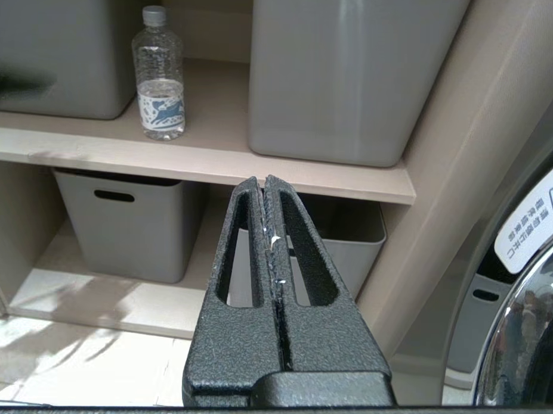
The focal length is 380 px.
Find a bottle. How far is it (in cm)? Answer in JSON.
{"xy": [159, 76], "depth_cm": 53.9}
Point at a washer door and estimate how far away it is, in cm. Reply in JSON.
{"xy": [552, 319], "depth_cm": 28.2}
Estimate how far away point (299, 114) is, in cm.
52.1
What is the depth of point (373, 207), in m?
0.680
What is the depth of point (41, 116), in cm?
63.6
